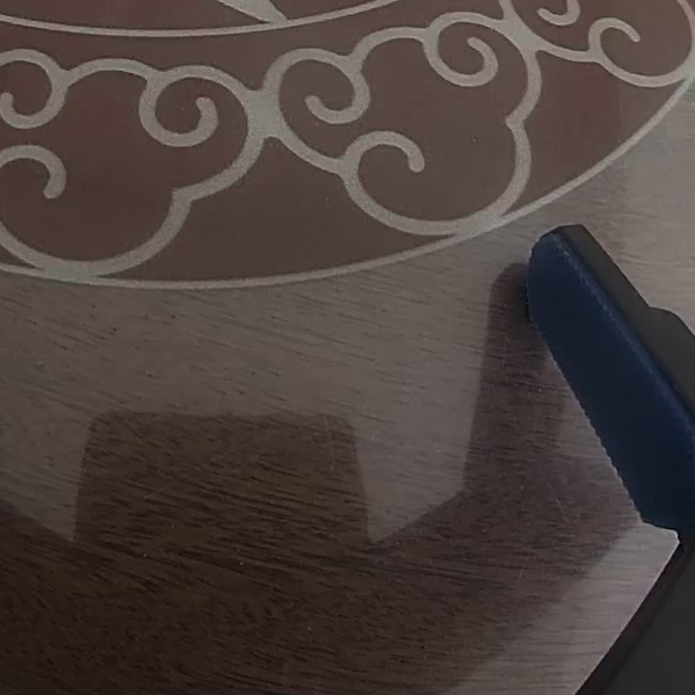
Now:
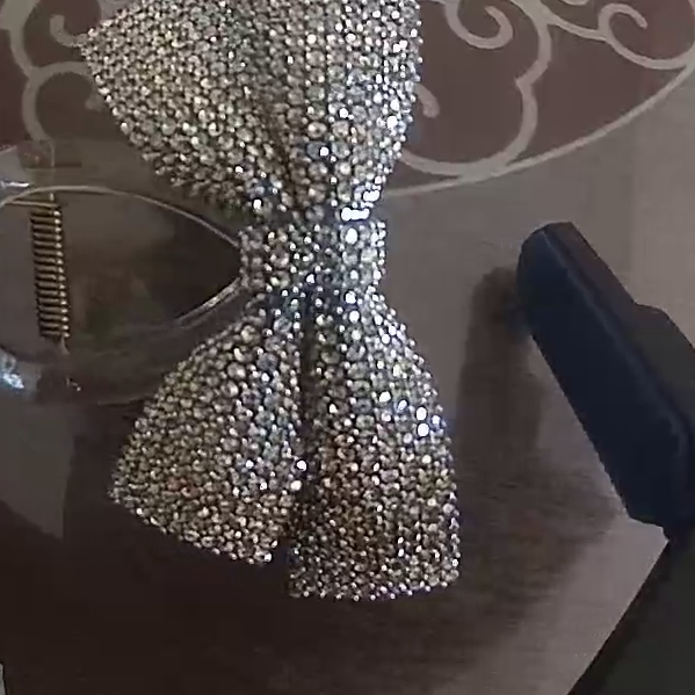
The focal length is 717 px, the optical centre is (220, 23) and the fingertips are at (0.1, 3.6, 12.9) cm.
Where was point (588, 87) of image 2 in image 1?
[583, 117]
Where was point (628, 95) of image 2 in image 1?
[625, 120]
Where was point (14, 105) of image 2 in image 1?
out of view
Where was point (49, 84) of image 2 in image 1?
[3, 172]
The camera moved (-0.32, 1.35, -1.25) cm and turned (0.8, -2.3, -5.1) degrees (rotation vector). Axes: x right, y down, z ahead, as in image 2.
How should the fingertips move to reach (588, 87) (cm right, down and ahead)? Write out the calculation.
In image 1: (583, 117)
Lens distortion: too large to triangulate
Depth ≈ 13.9 cm
Right of the camera ≈ 7.9 cm
Down from the camera ≈ 1.4 cm
From the fingertips = (right, down, depth) - fingertips = (7.9, 1.4, 13.9) - (0.1, 3.6, 12.9) = (7.8, -2.2, 1.0) cm
Would the fingertips close on that exact spot? no
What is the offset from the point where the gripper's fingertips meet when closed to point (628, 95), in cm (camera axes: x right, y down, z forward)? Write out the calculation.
In image 1: (625, 120)
Lens distortion: too large to triangulate
Depth ≈ 13.8 cm
Right of the camera ≈ 8.9 cm
Down from the camera ≈ 1.6 cm
From the fingertips = (right, down, depth) - fingertips = (8.9, 1.6, 13.8) - (0.1, 3.6, 12.9) = (8.8, -2.0, 0.9) cm
Would the fingertips close on that exact spot? no
